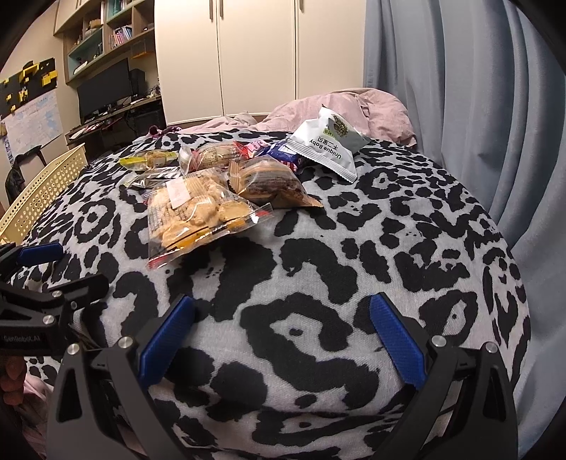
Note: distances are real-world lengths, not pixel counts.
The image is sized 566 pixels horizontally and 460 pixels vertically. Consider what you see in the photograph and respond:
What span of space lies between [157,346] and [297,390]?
0.209ft

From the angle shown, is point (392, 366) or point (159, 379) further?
point (392, 366)

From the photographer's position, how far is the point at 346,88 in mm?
969

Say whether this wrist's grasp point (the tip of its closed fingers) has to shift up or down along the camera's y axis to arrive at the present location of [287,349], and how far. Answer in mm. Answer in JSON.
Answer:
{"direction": "down", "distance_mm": 21}

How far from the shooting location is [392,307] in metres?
0.092

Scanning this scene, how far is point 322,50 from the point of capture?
2.850 feet

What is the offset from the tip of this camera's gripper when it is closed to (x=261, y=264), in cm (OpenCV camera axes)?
(-1.5, -1.6, 1.1)

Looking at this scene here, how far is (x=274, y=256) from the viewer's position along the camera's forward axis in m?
0.146

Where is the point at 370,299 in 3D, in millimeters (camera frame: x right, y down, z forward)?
(53, 39, 119)

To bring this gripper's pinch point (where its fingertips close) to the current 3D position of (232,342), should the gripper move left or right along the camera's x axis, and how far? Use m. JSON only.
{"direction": "left", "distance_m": 0.027}

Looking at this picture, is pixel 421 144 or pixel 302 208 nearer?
pixel 302 208

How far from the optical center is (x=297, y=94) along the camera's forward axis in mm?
1080

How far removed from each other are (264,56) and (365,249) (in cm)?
128.7

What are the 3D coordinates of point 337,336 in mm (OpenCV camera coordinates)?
(29, 54, 103)

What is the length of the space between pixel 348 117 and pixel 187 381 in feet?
2.741

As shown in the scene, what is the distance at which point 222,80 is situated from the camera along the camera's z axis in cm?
104.0

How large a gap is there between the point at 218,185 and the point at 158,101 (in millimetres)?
1670

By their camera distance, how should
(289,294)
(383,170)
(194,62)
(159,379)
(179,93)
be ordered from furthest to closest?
(179,93)
(194,62)
(383,170)
(289,294)
(159,379)

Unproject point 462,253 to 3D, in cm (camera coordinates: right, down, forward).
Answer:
(15.2, 1.7, 13.7)

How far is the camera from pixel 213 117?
1.211 metres

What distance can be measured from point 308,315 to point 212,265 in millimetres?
70

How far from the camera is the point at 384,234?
0.158 meters

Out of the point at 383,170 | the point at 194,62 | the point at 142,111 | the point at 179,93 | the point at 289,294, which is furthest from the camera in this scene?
the point at 142,111

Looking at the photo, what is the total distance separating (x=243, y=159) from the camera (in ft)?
0.782

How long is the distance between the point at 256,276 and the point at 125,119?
196.1 cm

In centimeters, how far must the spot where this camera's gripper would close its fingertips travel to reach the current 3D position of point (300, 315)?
2.0

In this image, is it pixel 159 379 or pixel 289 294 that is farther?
pixel 289 294
